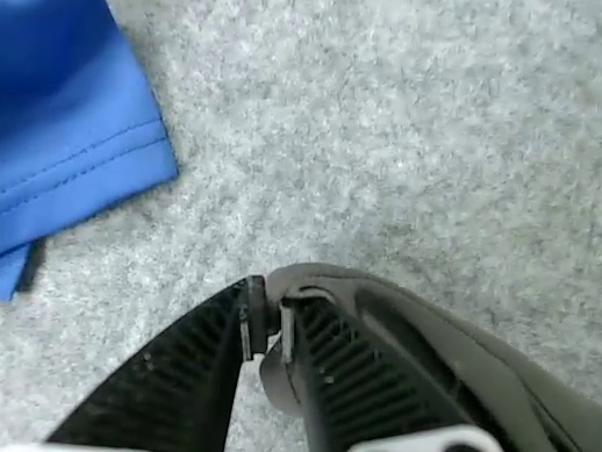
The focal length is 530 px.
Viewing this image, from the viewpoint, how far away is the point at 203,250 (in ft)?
0.57

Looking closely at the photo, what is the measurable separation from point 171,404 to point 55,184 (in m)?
0.10

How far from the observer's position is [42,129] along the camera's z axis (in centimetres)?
15.9

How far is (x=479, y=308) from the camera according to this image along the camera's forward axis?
0.583ft

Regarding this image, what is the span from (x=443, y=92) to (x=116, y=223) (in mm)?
115

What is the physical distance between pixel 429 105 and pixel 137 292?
114 mm

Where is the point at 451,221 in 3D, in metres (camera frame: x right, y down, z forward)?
(0.050, -0.002, 0.176)

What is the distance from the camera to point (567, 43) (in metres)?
0.17

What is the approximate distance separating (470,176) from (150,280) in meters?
0.11

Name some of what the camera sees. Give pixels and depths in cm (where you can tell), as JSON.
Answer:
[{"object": "grey table", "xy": [421, 85], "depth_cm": 17.3}, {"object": "olive shirt", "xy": [481, 352]}]

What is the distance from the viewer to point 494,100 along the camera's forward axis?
0.567ft

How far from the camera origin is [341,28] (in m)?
0.17

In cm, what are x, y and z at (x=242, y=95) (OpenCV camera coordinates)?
(-1.9, -4.3, 17.2)

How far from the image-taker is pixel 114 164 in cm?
16.3

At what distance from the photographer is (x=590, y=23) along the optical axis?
17.1 cm

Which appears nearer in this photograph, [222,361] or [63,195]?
[222,361]

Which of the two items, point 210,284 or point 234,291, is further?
point 210,284
